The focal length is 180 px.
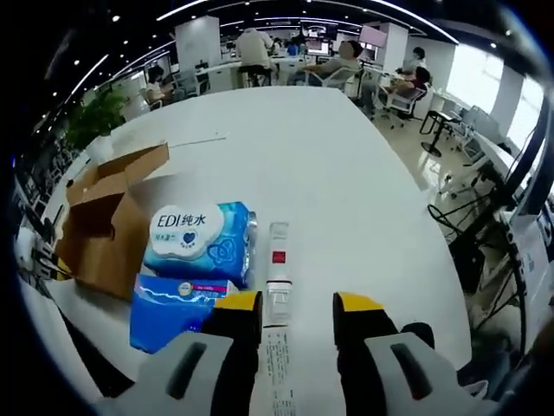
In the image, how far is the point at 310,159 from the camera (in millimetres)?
373

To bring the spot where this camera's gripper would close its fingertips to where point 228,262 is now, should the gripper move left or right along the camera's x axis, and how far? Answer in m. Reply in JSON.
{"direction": "left", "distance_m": 0.077}

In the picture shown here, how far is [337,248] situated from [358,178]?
0.533 feet

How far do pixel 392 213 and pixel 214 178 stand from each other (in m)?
0.343

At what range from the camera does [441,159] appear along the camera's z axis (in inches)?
74.60

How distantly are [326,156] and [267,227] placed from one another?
21.7 cm

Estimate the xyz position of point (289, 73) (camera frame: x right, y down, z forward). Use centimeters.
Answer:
(-2.7, -214.4, 223.8)

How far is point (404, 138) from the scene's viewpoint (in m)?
2.135

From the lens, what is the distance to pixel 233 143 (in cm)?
42.2

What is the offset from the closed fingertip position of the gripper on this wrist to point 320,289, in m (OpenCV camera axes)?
(0.025, 0.041, 0.084)

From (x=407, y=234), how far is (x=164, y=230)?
355 mm

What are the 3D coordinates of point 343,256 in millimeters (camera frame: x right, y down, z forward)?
(71, 62, 238)

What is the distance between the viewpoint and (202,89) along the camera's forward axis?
2.385 m

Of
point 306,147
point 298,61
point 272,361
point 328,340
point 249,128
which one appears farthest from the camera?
point 298,61

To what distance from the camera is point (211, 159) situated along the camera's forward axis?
383 mm

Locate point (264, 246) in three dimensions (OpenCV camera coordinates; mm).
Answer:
(-37, 48, 248)

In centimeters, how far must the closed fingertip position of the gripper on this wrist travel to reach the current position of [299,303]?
9.1

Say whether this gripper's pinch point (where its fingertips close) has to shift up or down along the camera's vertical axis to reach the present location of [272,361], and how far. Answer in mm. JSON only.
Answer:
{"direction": "down", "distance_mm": 64}

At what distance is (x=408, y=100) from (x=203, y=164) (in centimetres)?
282.9

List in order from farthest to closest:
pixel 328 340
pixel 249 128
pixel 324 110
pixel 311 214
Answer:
1. pixel 324 110
2. pixel 249 128
3. pixel 311 214
4. pixel 328 340

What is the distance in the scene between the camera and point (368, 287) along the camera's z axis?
0.210 meters

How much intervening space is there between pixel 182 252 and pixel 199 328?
8.2 cm

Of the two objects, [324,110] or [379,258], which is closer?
[379,258]

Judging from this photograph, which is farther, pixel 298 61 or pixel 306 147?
pixel 298 61

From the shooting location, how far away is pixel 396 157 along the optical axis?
39.9 cm

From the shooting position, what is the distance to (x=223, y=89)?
96.13 inches

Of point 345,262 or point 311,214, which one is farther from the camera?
point 311,214
